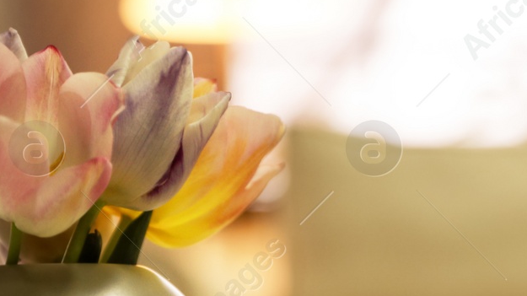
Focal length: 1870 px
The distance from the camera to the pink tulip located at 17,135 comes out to 59.7 cm.
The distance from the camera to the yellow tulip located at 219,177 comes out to 64.1 cm.
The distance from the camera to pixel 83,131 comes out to 60.5 cm.
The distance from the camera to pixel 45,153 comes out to 60.5 cm.
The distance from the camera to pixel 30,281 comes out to 60.9 cm.
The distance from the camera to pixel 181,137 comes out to 61.8 cm.
